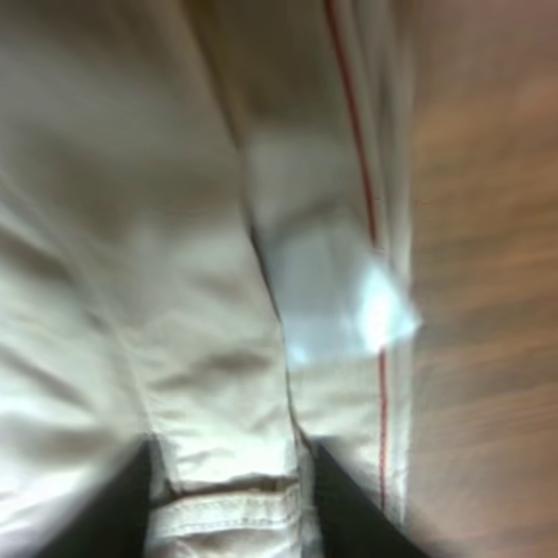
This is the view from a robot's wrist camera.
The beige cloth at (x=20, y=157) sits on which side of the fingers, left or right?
The beige cloth? left.

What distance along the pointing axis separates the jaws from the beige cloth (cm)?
4.6 centimeters along the approach axis.

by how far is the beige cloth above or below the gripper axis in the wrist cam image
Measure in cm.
The beige cloth is 4.8 centimeters up.

